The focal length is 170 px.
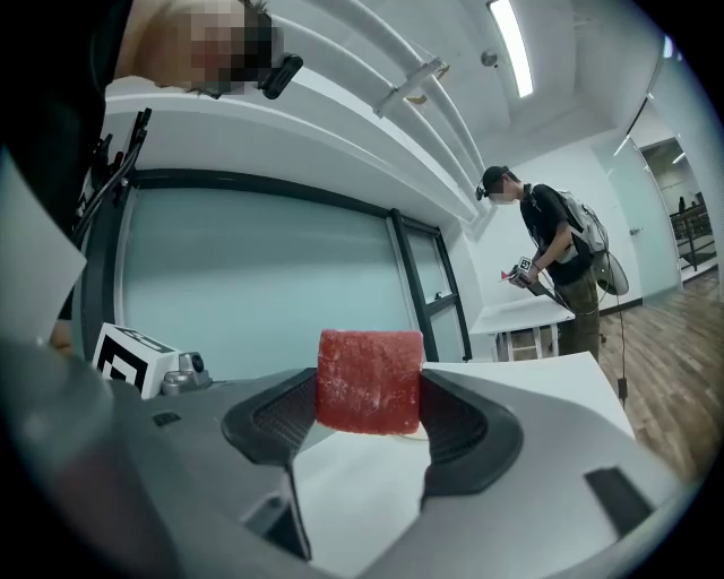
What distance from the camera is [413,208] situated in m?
1.377

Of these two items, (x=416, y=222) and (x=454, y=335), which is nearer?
(x=416, y=222)

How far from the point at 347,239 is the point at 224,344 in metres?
0.853

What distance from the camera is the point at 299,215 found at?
85.1cm

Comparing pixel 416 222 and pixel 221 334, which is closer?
pixel 221 334

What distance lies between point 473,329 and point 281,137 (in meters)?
1.407

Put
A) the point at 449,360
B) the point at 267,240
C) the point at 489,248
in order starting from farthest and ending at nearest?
the point at 489,248 > the point at 449,360 > the point at 267,240

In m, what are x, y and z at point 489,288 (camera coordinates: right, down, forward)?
(2.026, 0.021, 2.407)

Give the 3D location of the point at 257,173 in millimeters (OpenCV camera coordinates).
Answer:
(-507, -544, 647)

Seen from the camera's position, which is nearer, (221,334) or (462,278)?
(221,334)

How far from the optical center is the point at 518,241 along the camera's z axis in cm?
198.5

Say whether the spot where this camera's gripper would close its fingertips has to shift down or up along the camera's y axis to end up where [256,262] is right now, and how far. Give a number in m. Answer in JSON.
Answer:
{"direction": "up", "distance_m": 0.160}

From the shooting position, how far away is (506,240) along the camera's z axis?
212.3cm

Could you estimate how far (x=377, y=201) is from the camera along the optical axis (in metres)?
1.182

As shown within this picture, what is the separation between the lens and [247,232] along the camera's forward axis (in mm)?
656

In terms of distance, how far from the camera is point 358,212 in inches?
46.27

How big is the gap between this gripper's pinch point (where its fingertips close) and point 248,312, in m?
0.677

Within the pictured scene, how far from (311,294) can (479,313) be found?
6.076ft

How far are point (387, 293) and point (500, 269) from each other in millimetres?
2249

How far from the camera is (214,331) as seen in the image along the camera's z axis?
503mm

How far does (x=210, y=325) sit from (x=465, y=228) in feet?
8.645

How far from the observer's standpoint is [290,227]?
803 millimetres

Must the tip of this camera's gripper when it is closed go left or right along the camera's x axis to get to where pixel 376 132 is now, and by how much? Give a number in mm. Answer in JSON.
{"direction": "right", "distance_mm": 77}

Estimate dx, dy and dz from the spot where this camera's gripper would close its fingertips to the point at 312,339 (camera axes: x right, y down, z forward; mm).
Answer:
(-236, 195, 669)

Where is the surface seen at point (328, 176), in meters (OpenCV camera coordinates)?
(-0.190, -0.598, 0.820)

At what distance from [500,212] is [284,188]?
2940 mm

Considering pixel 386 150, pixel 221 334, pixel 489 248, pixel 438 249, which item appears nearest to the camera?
pixel 221 334
